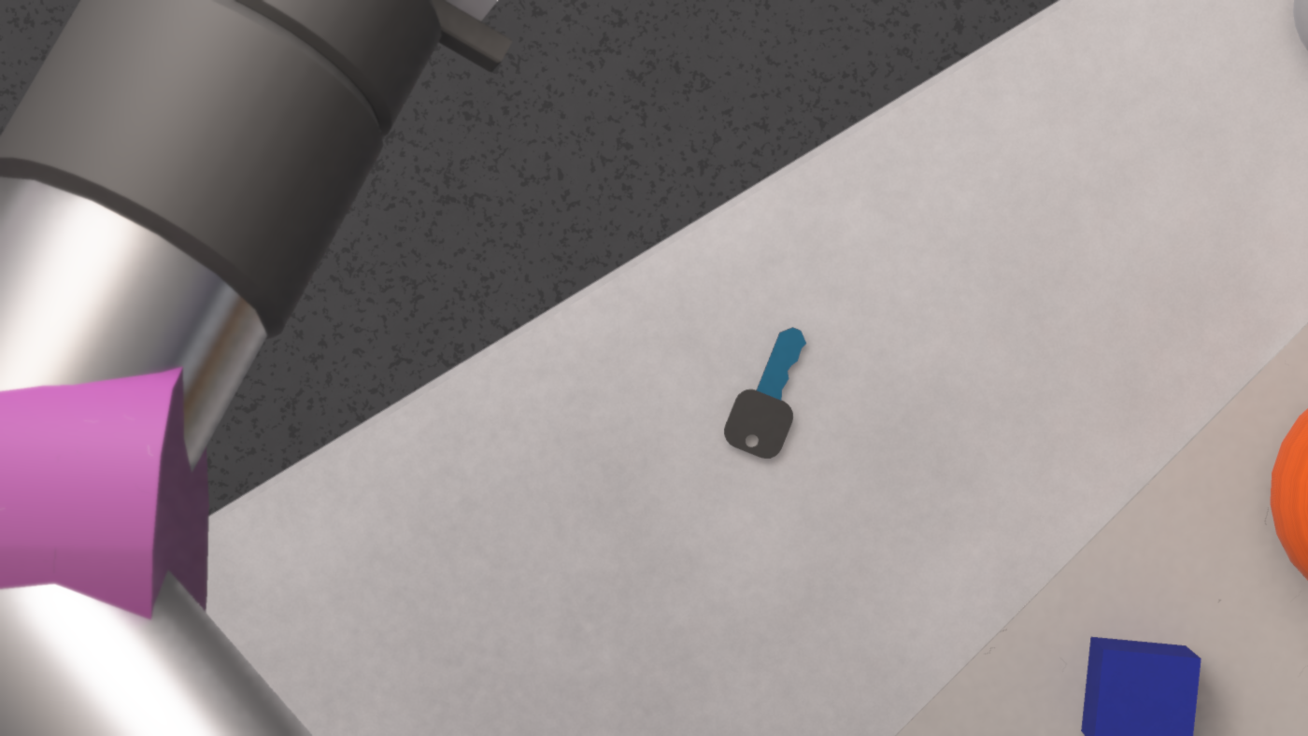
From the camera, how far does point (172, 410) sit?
25.32 inches

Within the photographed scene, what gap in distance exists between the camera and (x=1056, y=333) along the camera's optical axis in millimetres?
1033

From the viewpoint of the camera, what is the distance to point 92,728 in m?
0.60

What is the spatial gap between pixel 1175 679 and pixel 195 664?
457mm

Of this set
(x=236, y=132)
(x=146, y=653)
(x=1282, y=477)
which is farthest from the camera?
(x=1282, y=477)

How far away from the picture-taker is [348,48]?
0.67 meters

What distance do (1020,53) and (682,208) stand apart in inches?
27.77

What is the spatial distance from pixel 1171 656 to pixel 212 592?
289 millimetres

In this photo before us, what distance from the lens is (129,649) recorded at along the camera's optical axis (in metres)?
0.61

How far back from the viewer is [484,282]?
1729mm

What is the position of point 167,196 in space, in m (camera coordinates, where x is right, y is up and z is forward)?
(-0.093, 0.033, 0.652)

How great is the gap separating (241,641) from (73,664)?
1.400 ft

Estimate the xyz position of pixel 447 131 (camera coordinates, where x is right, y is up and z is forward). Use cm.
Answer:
(-10.4, 12.0, 172.5)

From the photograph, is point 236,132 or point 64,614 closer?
point 64,614

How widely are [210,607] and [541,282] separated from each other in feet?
2.32

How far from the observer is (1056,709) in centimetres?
103.6

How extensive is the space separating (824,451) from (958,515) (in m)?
0.04

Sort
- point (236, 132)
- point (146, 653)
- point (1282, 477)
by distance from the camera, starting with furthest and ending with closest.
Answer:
1. point (1282, 477)
2. point (236, 132)
3. point (146, 653)

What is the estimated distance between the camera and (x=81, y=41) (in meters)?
0.67

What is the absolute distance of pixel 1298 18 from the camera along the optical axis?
1.00 metres

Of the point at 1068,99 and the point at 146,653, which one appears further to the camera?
the point at 1068,99

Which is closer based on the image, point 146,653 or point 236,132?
point 146,653

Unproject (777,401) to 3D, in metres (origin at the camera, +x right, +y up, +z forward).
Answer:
(0.037, -0.010, 1.030)
